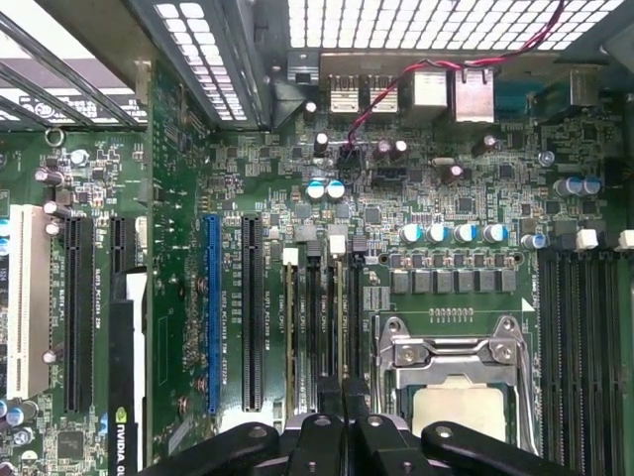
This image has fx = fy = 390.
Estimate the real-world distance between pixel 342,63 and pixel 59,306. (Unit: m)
0.171 m
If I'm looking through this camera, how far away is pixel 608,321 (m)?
0.189 m
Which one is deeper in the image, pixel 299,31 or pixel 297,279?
Pixel 297,279
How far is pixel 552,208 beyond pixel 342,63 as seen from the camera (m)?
0.030 m
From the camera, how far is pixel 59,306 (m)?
0.185 m
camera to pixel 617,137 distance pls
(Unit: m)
0.197 m
